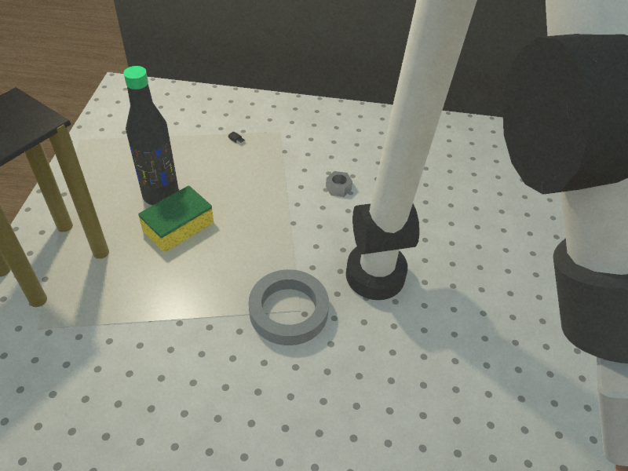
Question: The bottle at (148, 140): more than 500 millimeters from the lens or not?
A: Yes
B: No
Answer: A: Yes

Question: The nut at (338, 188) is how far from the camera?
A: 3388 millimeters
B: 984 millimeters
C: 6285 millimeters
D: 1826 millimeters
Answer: B: 984 millimeters

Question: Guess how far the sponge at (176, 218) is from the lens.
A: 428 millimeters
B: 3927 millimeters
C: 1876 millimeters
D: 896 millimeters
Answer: D: 896 millimeters

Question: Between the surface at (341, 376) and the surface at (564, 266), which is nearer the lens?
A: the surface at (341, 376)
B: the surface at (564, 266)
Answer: B: the surface at (564, 266)

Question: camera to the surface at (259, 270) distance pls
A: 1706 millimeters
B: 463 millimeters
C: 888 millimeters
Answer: C: 888 millimeters

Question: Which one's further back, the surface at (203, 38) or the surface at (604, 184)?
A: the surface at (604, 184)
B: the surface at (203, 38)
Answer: B: the surface at (203, 38)

